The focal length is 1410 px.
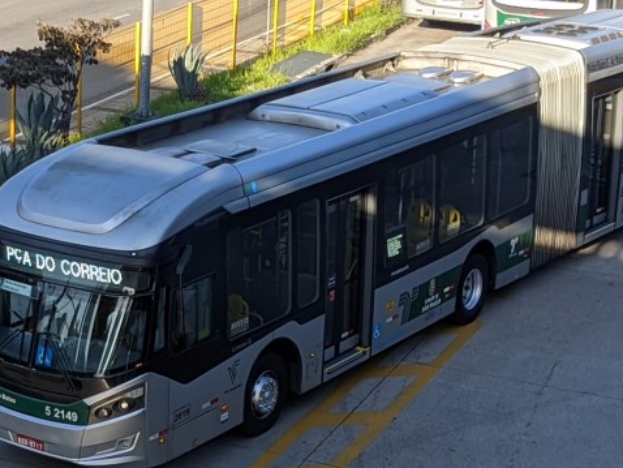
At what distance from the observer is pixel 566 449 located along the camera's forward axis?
13481 millimetres

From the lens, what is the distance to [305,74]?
2711 centimetres

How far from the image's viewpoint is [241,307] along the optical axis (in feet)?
42.5

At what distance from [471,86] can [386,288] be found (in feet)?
9.52

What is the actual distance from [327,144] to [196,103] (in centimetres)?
1140

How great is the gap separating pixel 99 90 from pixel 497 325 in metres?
11.4

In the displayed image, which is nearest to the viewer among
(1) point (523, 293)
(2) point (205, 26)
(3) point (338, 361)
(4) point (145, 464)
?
(4) point (145, 464)

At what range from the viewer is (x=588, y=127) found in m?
18.1

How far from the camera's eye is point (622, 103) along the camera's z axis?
736 inches

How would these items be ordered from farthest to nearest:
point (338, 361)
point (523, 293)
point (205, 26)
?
point (205, 26) → point (523, 293) → point (338, 361)

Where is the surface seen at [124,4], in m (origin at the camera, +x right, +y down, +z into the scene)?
(-4.35, -5.34, 32.96)

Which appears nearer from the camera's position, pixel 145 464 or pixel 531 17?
pixel 145 464

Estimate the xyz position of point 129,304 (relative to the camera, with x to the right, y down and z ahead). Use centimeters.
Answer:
(-152, 59, 1186)

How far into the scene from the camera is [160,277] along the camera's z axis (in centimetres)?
1190

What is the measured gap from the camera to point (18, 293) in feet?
40.0

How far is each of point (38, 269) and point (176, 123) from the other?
3.05 metres

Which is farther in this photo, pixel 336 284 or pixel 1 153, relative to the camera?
pixel 1 153

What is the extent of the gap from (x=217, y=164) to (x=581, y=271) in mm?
7018

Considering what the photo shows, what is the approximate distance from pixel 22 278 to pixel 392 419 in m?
4.10

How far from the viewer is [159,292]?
11.9m

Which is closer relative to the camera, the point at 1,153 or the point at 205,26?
the point at 1,153

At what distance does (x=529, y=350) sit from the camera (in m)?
15.8

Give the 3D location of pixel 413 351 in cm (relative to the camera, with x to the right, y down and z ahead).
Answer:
(115, 132, 1582)
